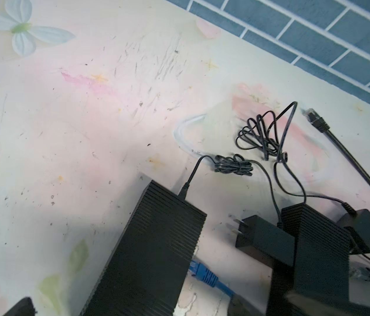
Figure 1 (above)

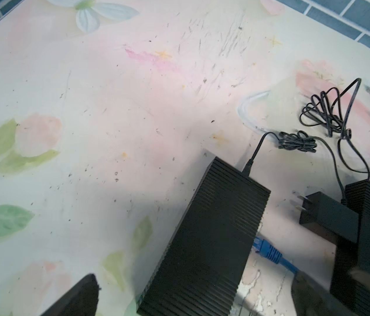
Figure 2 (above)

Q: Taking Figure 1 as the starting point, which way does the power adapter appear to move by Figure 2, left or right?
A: right
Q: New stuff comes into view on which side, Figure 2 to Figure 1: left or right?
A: right
